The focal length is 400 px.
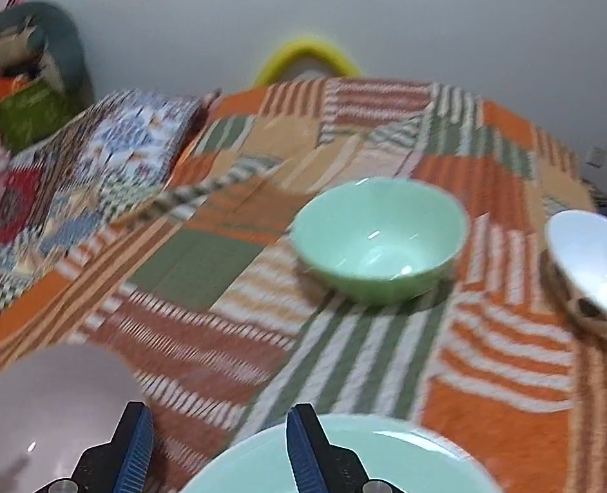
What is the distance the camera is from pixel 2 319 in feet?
1.236

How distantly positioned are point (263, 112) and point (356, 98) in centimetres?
17.5

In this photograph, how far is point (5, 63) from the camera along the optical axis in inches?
45.67

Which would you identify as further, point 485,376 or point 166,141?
point 166,141

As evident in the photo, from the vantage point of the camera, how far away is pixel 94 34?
1.315 meters

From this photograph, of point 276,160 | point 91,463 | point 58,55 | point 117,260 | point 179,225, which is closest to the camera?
point 91,463

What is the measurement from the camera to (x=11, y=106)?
3.558ft

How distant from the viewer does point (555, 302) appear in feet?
0.995

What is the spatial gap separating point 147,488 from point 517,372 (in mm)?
273

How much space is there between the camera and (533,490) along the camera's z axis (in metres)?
0.177

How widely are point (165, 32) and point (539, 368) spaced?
1563 mm

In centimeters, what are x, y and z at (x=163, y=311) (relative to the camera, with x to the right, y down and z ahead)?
(-12.3, 5.6, 33.3)

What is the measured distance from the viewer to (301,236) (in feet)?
1.081

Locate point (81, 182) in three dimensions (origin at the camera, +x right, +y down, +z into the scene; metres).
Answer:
(-0.402, -0.136, 0.656)

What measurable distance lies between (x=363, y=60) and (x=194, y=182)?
104.4 centimetres

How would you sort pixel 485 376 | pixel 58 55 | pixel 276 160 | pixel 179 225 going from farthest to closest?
pixel 58 55, pixel 276 160, pixel 179 225, pixel 485 376

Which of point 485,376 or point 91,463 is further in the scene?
point 485,376

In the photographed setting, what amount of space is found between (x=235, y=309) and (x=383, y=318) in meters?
0.122

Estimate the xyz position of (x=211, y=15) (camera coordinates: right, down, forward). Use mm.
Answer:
(-283, -874, 1277)

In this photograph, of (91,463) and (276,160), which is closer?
(91,463)

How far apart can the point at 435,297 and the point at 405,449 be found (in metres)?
0.135

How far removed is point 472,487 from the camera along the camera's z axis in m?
0.171

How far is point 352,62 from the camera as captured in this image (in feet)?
4.472
